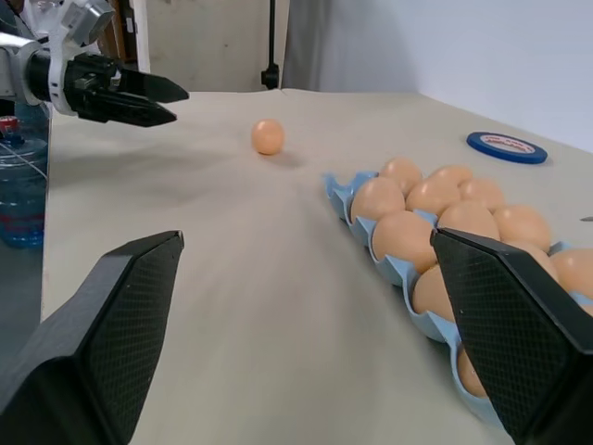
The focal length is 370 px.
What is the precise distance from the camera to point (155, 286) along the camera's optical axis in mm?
82

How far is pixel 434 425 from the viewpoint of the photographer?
0.174 metres

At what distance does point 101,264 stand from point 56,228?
270mm

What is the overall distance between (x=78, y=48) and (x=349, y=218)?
303 millimetres

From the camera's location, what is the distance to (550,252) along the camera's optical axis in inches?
11.19

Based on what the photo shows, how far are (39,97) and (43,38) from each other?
0.184 feet

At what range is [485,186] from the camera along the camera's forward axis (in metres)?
0.332

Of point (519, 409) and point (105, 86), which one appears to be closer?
point (519, 409)

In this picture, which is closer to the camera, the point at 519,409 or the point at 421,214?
the point at 519,409

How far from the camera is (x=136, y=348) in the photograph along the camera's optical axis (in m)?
0.071

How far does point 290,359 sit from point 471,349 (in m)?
0.134

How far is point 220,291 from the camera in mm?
245

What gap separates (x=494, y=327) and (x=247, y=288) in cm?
19.1

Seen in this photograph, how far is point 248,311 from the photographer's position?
0.759 ft

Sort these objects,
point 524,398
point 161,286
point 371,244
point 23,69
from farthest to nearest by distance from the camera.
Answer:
point 23,69 > point 371,244 > point 161,286 > point 524,398

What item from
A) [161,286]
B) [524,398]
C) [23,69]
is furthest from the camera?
[23,69]

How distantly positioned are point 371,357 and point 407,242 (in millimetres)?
84

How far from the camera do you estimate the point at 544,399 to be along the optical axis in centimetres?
6.1

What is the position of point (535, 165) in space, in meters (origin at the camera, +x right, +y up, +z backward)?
(0.374, 0.084, -0.556)

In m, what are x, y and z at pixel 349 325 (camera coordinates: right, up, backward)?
(0.037, -0.066, -0.228)

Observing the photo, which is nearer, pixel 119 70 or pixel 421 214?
pixel 421 214

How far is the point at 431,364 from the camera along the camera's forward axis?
0.205m

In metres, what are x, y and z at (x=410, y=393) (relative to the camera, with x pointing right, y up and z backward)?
(0.062, -0.090, -0.188)
